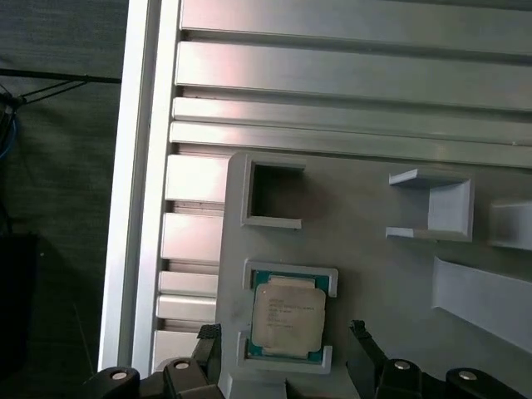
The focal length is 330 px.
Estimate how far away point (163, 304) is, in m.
0.223
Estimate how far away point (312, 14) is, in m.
0.229
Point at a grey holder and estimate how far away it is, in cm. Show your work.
Position in the image: (451, 190)
Edge pixels: (428, 238), (433, 169)
Apparent size = sqrt((433 - 428)^2 + (238 - 169)^2) = 69 px
Actual size ≈ 3.8 cm
Distance = focal length * actual size / apparent size = 330 * 3.8 / 69 = 18.2 cm
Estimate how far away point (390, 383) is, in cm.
9.7
